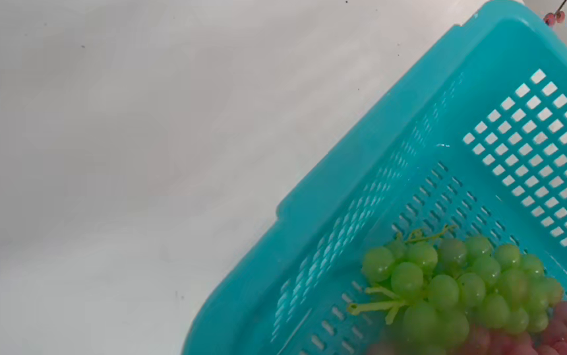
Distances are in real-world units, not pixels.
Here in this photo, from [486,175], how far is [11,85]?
0.906ft

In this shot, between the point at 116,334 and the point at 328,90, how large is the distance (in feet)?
0.578

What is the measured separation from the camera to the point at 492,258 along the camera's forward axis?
25.6cm

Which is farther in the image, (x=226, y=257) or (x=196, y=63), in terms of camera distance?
(x=196, y=63)

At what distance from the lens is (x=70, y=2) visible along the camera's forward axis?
28.7 centimetres

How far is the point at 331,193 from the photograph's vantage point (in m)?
0.167

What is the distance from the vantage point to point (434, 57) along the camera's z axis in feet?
0.670

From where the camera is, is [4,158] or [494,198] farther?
[494,198]

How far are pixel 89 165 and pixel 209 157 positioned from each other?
5.5 cm

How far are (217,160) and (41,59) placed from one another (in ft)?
0.315

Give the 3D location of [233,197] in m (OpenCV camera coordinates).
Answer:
(-0.024, 0.010, 0.268)

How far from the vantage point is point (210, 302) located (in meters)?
0.147

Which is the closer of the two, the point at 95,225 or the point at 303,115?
the point at 95,225

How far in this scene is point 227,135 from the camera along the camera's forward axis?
0.280 m

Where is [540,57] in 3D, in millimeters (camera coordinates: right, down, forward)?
(150, -67, 230)

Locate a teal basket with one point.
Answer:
[475,62]

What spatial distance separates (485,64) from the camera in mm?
250

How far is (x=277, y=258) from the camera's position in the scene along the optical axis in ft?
0.510
